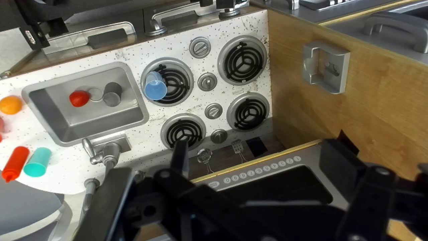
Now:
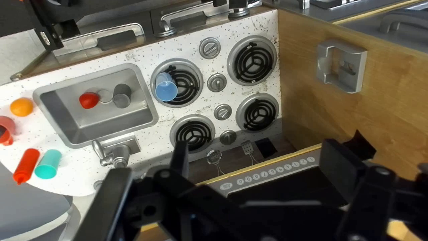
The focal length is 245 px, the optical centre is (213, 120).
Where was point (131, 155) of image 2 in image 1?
[122, 154]
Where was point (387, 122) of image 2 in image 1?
[369, 122]
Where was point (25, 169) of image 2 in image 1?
[14, 167]
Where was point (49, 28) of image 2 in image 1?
[35, 27]
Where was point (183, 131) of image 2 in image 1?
[174, 130]
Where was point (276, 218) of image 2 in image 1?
on the gripper
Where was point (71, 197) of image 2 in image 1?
[62, 195]
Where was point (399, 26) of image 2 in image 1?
[381, 29]
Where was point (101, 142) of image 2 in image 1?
[91, 141]
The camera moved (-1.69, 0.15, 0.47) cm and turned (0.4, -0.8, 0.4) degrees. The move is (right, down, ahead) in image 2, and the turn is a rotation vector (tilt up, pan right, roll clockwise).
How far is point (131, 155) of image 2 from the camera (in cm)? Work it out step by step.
In image 1: (122, 154)
Lens distortion: small
Corrected for the turn = (122, 154) rotated by (-0.4, 0.8, -0.4) degrees = (126, 156)
Parallax in x = 126 − 131 = -5 px, too small to triangulate
Depth by eye ≈ 70.7 cm
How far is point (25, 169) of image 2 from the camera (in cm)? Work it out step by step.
In image 1: (14, 167)
Lens distortion: small
Corrected for the turn = (14, 167) rotated by (-0.4, 0.8, -0.4) degrees = (20, 170)
Parallax in x = 20 − 25 = -5 px, too small to triangulate
Depth by eye ≈ 57.1 cm
